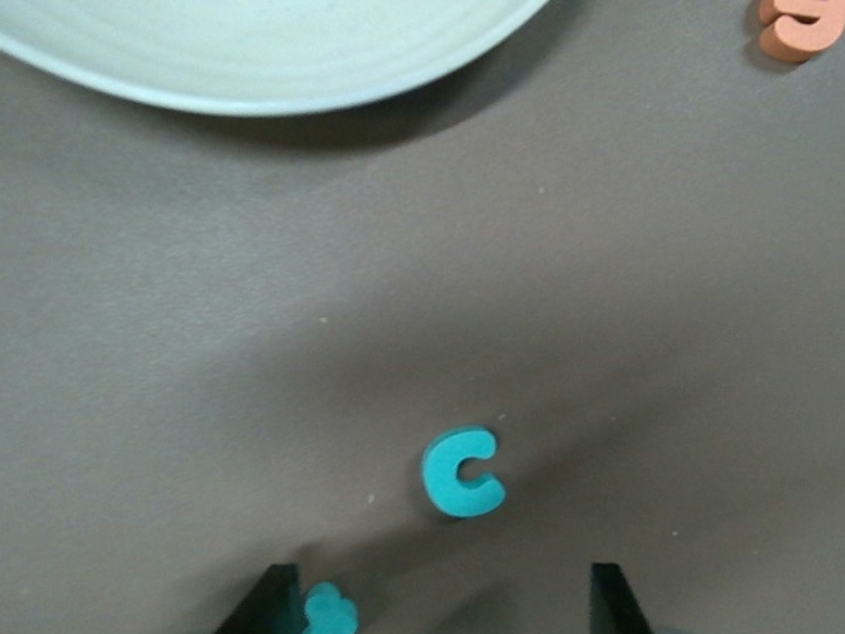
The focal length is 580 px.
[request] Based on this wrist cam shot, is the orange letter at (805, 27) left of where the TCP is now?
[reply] Nope.
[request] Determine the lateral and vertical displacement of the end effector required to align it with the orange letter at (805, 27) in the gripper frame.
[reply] Right: 107 mm, up: 162 mm.
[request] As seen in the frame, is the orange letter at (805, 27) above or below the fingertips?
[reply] Above.
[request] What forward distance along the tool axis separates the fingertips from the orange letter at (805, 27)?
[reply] 22 mm.
